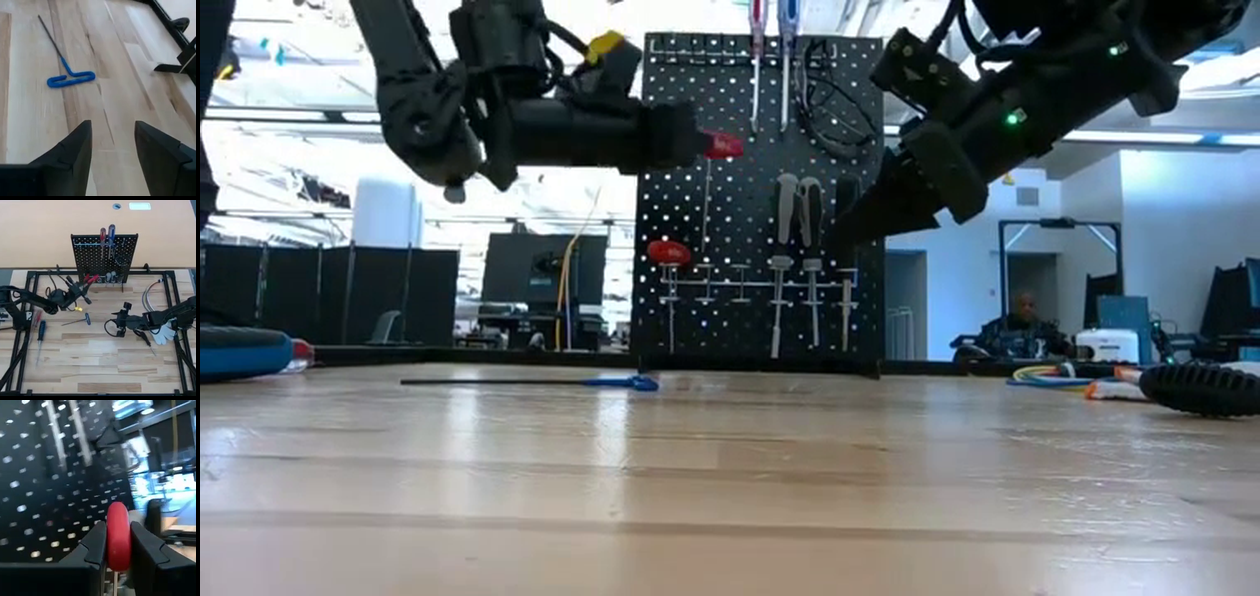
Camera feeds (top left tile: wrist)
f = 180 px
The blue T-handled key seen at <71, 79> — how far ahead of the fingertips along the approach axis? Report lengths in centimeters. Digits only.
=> 16.9
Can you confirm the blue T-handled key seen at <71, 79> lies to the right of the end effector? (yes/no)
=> No
